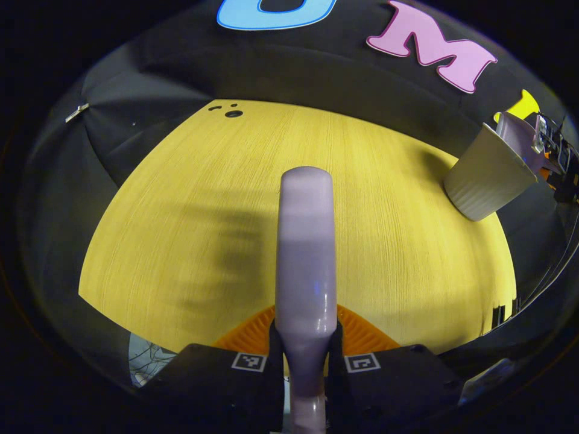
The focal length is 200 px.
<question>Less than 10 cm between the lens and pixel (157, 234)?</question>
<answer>no</answer>
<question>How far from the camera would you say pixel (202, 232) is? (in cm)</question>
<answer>roughly 27.3 cm</answer>
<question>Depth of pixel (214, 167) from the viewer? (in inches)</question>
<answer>roughly 13.7 in</answer>
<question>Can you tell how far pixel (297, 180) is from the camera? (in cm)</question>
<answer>roughly 13.3 cm</answer>
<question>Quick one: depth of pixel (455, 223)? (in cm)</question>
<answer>roughly 33.7 cm</answer>
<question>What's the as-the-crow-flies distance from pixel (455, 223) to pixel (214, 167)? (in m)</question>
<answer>roughly 0.560 m</answer>
